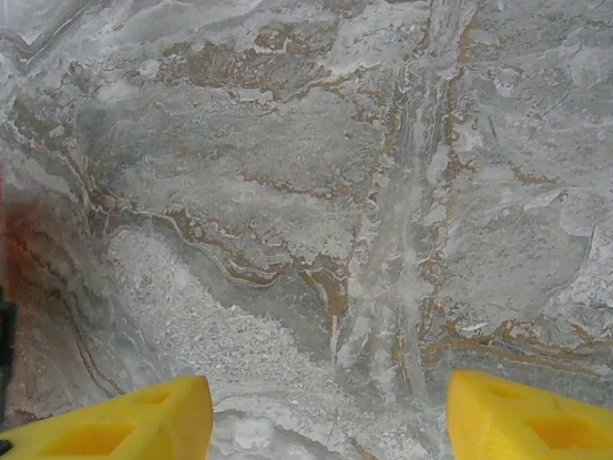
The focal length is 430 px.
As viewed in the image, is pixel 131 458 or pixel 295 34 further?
pixel 295 34

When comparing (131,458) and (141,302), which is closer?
(131,458)

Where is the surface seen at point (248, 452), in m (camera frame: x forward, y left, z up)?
(0.222, 0.029, -0.114)

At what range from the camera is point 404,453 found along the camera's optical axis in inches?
7.32

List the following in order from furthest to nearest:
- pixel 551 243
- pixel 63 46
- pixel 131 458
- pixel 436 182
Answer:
pixel 63 46, pixel 436 182, pixel 551 243, pixel 131 458

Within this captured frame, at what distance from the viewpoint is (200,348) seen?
0.792 ft

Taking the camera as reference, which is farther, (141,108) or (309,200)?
(141,108)

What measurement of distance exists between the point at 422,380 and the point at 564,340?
2.32 inches

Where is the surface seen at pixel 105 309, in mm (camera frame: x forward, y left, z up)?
(278, 127, -51)

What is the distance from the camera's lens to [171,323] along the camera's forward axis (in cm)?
25.3

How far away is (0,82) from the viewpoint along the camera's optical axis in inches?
13.97

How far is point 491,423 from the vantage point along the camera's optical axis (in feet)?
0.228

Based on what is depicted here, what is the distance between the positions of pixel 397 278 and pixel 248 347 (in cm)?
8.8

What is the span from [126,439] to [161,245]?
20.1cm

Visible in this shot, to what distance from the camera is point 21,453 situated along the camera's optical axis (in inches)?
2.49

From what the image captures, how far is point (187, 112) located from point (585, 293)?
0.224 m

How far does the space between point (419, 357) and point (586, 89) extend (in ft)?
0.422

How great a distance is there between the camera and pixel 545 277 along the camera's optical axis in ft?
0.545

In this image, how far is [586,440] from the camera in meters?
0.067

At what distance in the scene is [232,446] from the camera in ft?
0.744

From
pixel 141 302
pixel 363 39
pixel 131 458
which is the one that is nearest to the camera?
pixel 131 458

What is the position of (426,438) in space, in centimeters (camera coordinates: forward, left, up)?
(18.2, -5.1, -8.9)

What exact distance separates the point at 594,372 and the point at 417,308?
70 millimetres
